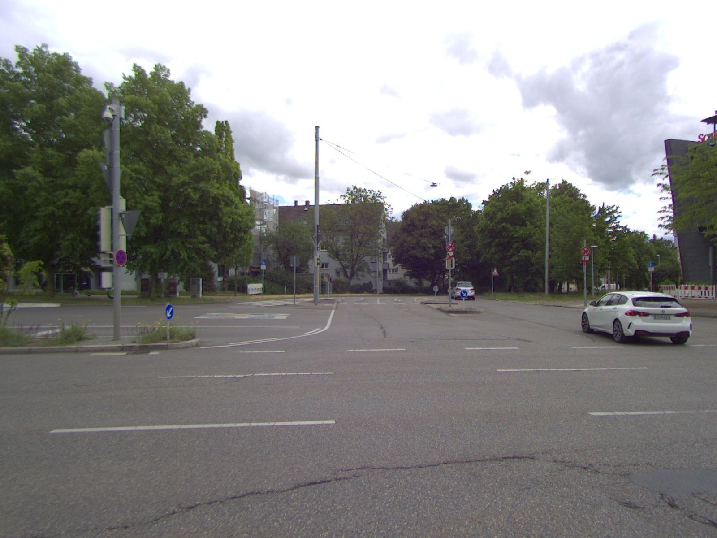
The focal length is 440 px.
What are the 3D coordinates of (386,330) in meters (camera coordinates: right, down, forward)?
(0.98, 2.01, 15.04)

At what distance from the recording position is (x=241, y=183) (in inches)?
1733

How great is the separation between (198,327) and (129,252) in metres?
20.0

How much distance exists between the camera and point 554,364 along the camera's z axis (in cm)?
869

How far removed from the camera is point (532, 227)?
4204cm

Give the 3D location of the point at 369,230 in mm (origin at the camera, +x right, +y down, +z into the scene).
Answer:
(1584, -5453, 65432)

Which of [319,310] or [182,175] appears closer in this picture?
[319,310]

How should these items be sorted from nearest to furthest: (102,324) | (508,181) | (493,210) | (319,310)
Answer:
1. (102,324)
2. (319,310)
3. (493,210)
4. (508,181)

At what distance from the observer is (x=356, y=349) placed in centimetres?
1078

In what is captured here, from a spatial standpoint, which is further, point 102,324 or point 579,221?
point 579,221

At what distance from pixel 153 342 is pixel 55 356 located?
2044 mm

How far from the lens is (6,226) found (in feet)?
89.7

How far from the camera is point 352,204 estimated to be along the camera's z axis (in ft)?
199

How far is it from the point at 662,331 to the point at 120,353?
44.4 ft

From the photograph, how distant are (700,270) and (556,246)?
55.0 feet

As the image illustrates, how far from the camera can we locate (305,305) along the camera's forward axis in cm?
2453

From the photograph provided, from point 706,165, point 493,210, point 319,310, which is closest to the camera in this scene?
point 319,310

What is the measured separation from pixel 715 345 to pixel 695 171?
20.1 m

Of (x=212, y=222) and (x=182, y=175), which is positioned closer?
(x=182, y=175)

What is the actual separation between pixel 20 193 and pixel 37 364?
937 inches

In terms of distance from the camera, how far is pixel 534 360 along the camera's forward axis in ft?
30.7

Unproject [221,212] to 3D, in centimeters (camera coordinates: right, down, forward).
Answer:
(-866, -344, 2830)

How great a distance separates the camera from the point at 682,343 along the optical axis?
11.6 m
